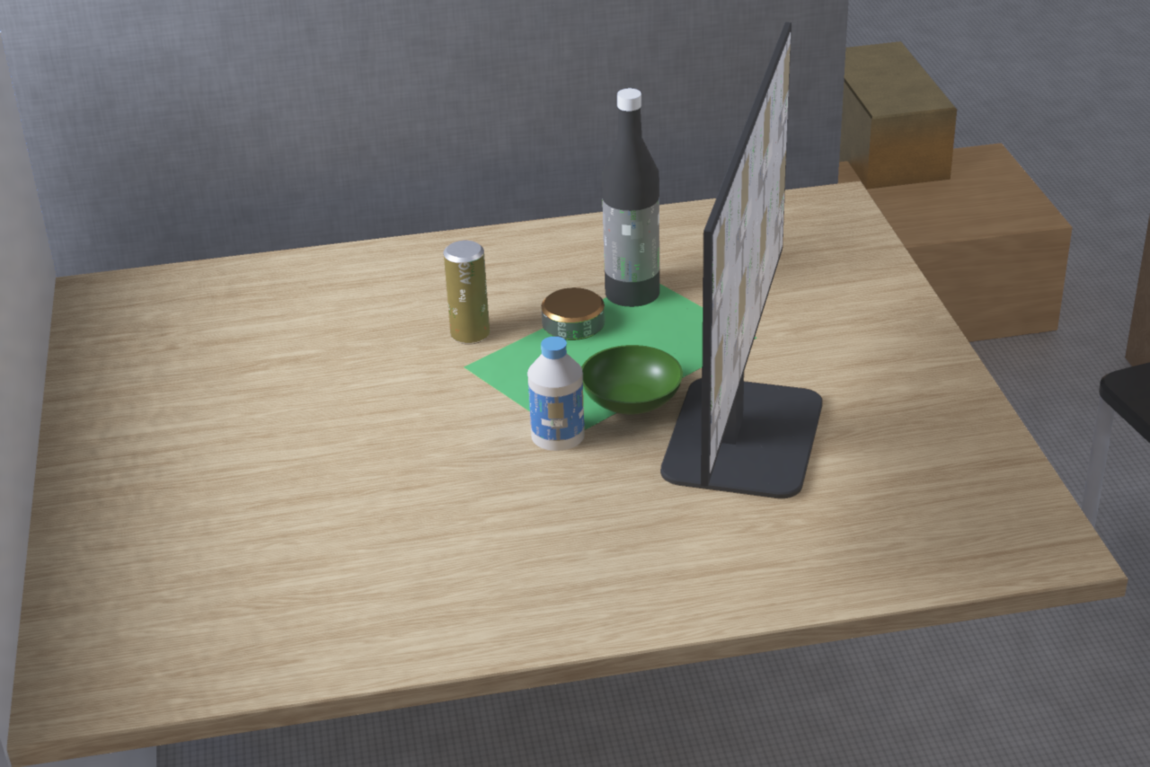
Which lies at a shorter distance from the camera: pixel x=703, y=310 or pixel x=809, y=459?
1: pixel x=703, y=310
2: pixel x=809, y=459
1

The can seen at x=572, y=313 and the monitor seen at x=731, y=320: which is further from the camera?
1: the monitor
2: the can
2

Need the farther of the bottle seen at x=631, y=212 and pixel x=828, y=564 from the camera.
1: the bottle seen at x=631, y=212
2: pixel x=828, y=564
1

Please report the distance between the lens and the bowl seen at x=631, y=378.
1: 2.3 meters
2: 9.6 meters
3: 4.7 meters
1

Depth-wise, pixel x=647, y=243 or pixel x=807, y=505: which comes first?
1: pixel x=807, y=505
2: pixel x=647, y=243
1

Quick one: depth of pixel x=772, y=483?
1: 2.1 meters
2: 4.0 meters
1

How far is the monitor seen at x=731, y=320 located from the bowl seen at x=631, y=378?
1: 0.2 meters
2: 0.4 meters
2

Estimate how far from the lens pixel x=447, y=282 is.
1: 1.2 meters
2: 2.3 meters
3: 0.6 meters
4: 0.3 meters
2

